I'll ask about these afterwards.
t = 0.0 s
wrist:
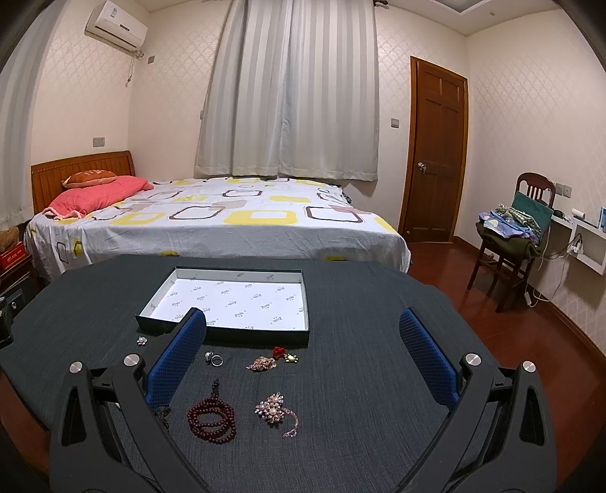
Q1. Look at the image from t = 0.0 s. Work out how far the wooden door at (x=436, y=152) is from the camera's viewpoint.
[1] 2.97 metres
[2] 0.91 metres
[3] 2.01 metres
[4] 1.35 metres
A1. [3] 2.01 metres

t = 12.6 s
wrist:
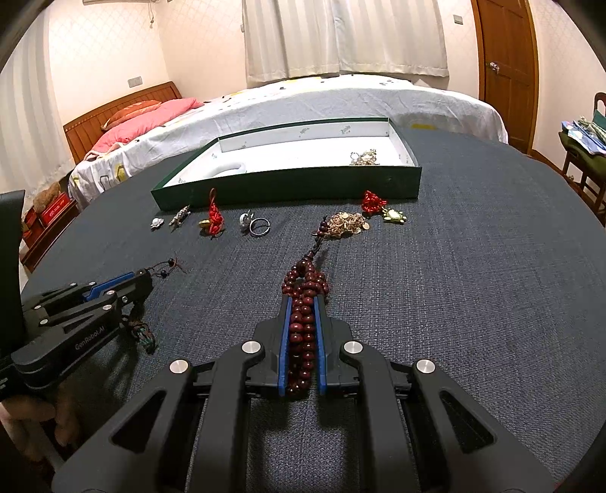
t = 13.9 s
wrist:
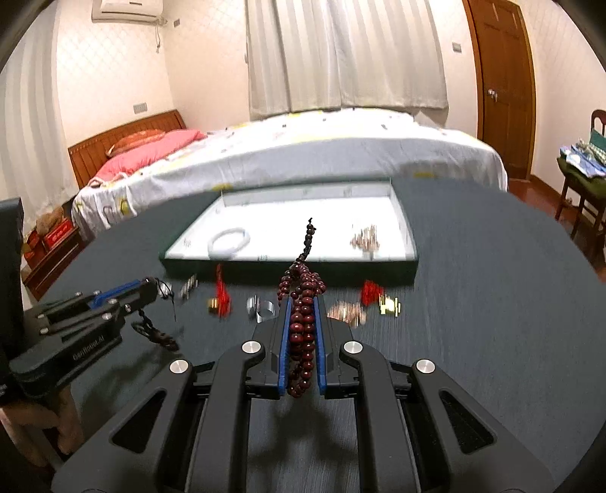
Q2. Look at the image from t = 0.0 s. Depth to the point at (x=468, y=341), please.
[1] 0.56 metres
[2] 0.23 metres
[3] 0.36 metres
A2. [3] 0.36 metres

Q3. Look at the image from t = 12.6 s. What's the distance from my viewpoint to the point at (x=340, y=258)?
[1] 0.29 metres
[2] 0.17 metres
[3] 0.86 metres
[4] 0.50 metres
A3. [2] 0.17 metres

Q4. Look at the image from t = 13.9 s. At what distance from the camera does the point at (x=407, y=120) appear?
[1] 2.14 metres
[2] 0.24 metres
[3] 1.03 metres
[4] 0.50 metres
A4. [3] 1.03 metres

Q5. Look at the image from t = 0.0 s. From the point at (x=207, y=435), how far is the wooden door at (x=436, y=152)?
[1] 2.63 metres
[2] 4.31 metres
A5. [1] 2.63 metres

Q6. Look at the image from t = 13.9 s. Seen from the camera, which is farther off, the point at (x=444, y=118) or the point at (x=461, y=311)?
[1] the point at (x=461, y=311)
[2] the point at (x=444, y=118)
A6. [2] the point at (x=444, y=118)

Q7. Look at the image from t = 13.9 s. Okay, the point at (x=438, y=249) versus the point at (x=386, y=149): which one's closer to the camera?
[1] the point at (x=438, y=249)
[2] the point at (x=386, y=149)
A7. [1] the point at (x=438, y=249)

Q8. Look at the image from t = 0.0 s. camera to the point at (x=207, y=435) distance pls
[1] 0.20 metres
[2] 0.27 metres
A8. [1] 0.20 metres

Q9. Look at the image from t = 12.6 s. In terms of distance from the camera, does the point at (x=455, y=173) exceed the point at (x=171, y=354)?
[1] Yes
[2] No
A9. [1] Yes

